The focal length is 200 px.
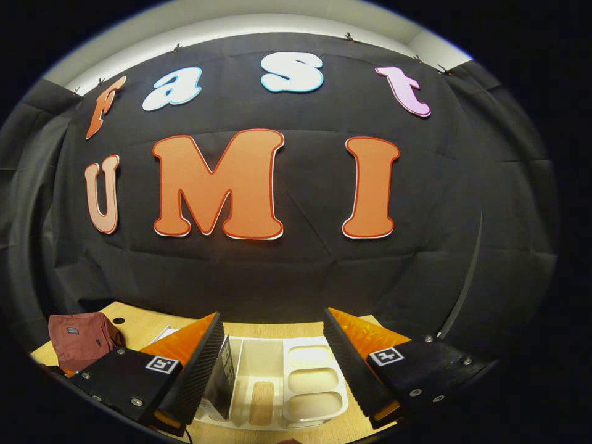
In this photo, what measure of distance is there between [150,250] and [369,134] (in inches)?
28.37

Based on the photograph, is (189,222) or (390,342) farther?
(189,222)

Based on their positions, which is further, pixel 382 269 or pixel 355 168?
pixel 382 269

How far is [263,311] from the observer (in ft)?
1.829

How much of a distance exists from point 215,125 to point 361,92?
17.21 inches

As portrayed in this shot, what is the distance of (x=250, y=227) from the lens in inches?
18.02

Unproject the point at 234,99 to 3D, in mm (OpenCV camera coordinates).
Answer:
(-148, -378, 417)

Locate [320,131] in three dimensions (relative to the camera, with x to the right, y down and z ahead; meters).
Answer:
(0.068, -0.251, 0.438)

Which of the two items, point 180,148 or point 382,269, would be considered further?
point 382,269

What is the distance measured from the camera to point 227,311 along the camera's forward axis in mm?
551

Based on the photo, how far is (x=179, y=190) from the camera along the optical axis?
16.80 inches

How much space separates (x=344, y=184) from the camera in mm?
462

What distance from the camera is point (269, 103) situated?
425 millimetres

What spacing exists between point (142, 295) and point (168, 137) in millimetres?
618

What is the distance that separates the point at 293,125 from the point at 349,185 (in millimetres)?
216

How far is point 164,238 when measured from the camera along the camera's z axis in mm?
454

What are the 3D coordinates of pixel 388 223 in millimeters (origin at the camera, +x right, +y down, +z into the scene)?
(252, 3, 495)

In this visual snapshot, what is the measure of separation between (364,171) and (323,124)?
16.6 cm

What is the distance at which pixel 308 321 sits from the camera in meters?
0.600

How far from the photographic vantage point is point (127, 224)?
43.5cm

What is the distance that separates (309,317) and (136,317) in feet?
2.200
